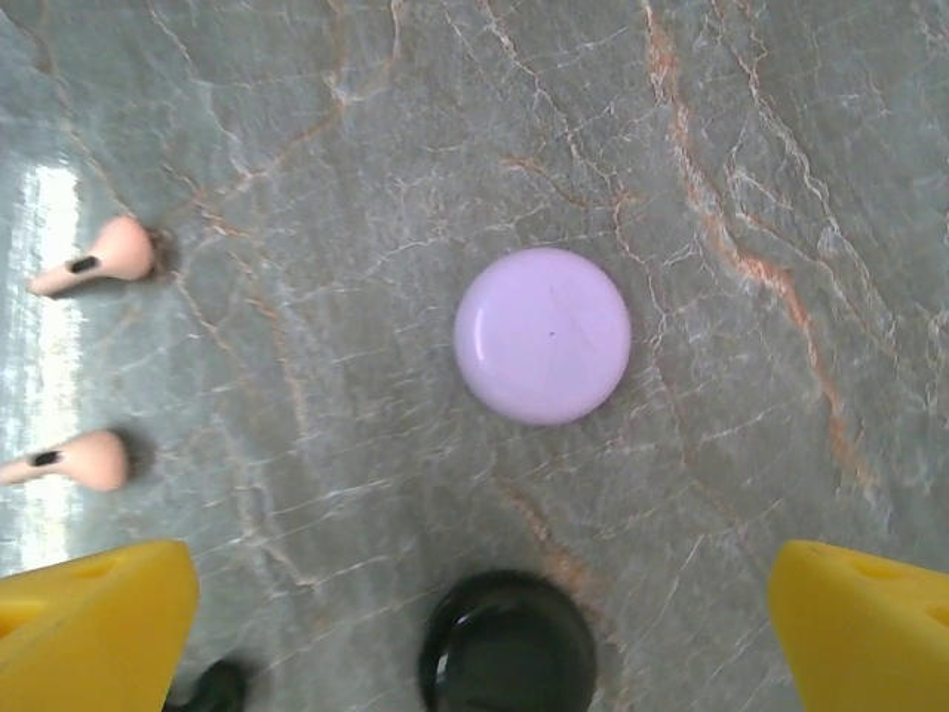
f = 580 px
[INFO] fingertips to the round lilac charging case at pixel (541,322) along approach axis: 7 cm
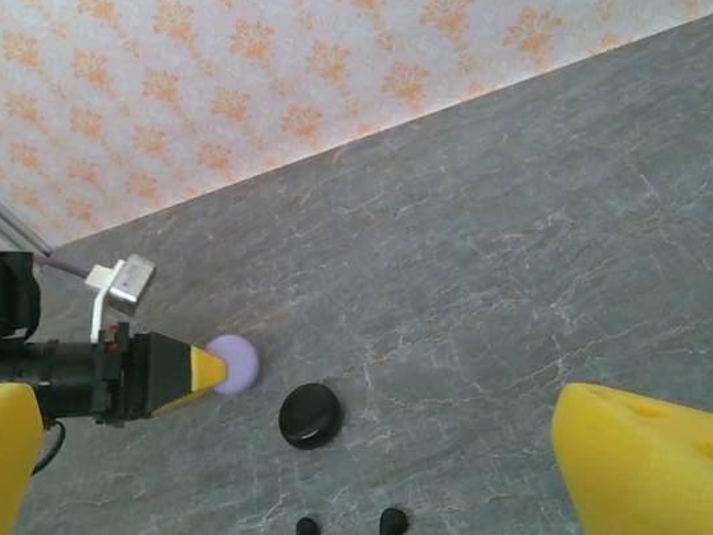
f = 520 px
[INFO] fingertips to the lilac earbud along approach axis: 28 cm
